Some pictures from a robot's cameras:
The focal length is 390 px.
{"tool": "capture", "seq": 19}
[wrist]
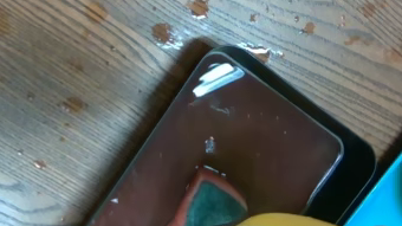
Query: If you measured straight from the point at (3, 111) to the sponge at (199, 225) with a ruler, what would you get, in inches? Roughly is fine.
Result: About 7 inches
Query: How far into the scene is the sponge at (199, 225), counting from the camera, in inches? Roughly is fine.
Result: About 13 inches
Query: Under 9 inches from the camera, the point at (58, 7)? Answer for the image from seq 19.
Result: No
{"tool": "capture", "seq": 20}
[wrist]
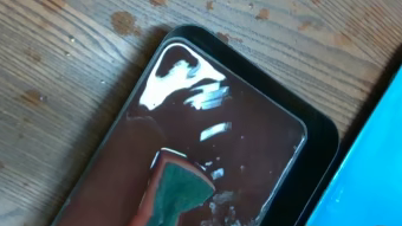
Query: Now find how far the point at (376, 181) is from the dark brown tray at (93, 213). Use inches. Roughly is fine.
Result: About 12 inches
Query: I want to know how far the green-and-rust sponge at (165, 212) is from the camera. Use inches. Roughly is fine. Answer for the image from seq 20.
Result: About 13 inches
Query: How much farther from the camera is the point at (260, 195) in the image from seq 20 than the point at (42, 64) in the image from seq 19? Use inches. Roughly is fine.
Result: 3 inches
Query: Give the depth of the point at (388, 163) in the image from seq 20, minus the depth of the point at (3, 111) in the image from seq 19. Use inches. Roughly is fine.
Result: 5 inches
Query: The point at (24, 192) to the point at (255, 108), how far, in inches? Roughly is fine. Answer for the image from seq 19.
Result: About 8 inches
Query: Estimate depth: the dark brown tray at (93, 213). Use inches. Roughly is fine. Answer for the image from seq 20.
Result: About 13 inches
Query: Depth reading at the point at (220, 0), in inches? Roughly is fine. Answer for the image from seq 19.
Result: About 13 inches
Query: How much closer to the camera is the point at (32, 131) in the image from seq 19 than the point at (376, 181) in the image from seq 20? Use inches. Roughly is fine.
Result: 4 inches
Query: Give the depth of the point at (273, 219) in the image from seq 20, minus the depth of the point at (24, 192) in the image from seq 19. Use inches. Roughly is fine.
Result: 2 inches
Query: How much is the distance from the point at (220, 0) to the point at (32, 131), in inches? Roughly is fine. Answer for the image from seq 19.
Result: About 8 inches
